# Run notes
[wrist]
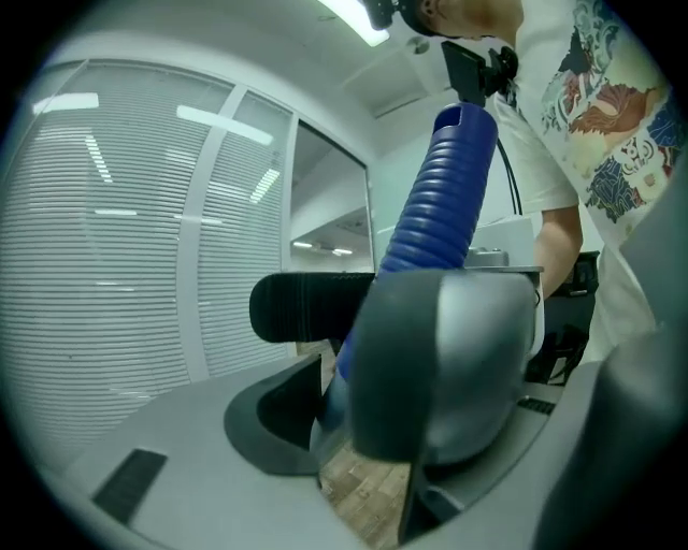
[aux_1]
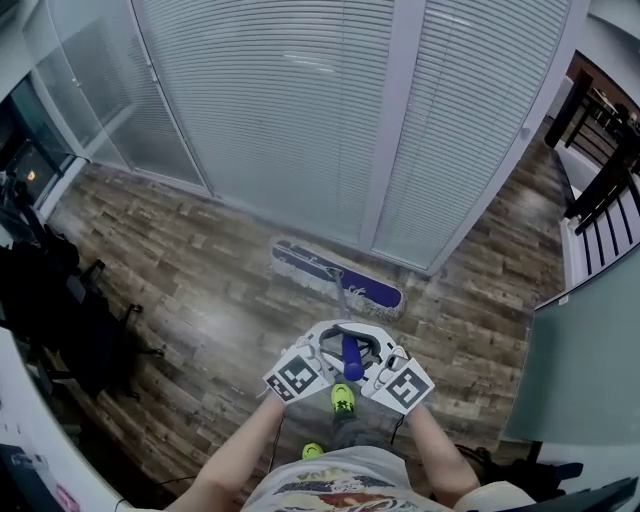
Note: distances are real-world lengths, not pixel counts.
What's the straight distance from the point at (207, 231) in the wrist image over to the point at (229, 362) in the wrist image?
Estimated: 0.603 m.

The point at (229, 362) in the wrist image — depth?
The depth is 0.588 m.

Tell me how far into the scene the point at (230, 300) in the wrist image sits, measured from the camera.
It's 0.639 m away.

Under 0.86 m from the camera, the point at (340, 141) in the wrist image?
no

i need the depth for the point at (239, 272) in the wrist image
0.680 m.

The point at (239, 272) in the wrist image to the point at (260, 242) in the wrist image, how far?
~0.192 m

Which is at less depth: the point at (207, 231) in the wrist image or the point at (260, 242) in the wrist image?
That's the point at (207, 231) in the wrist image.

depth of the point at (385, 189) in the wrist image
1.503 m, roughly.

